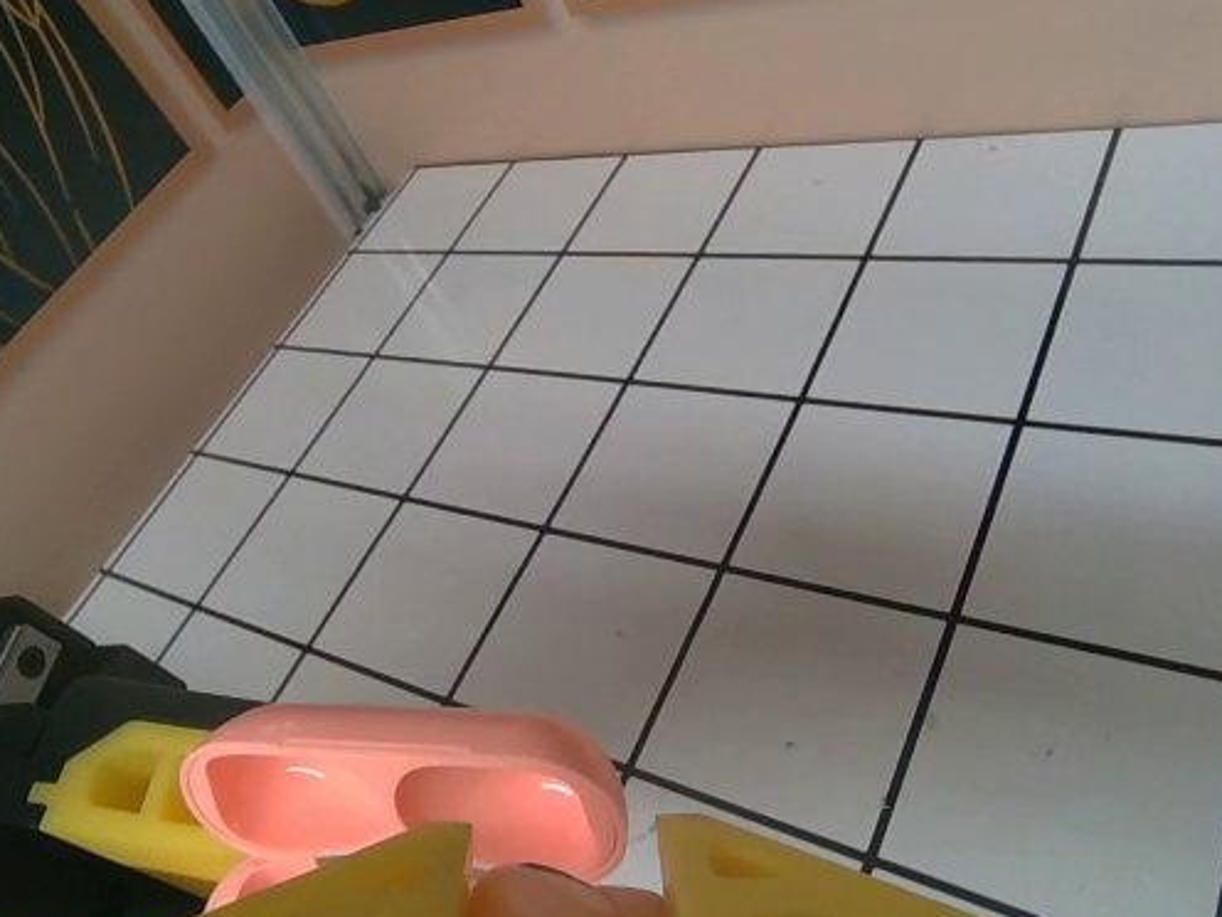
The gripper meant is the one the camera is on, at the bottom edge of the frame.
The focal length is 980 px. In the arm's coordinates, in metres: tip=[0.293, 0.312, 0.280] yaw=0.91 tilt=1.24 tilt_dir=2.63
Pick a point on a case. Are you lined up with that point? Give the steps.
Case: at (407, 797)
Where the gripper would land if it went straight down: (563, 874)
Error right in the image ≈ -0.026 m
Error up in the image ≈ 0.019 m
Image right, in the arm's axes = (cos(yaw), sin(yaw)) = (cos(0.91), sin(0.91)) = (0.614, 0.790)
Image up, in the arm's axes = (-sin(yaw), cos(yaw)) = (-0.790, 0.614)
Move = error right × image right + error up × image up = -0.026 × (0.614, 0.790) + 0.019 × (-0.790, 0.614) = (-0.031, -0.009) m
Target = tip + move = (0.293, 0.312) + (-0.031, -0.009) = (0.262, 0.303) m
Length of the move = √((-0.031)² + (-0.009)²) = 0.032 m
Lined up (within 0.02 m)? 0.032 ≥ 0.02, so no
